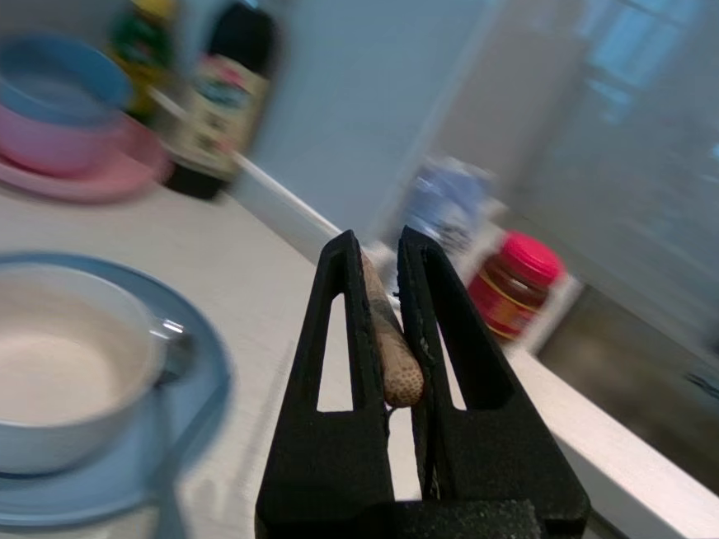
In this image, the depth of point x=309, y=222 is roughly 556mm.
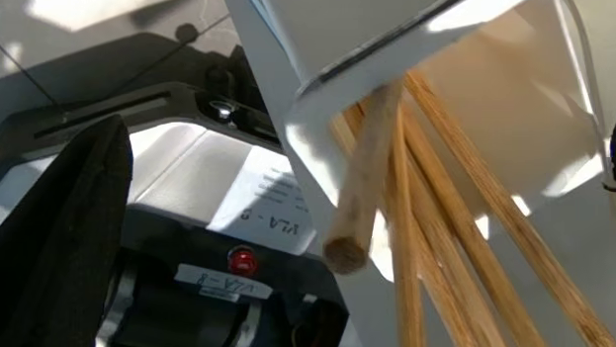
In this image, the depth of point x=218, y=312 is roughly 718mm.
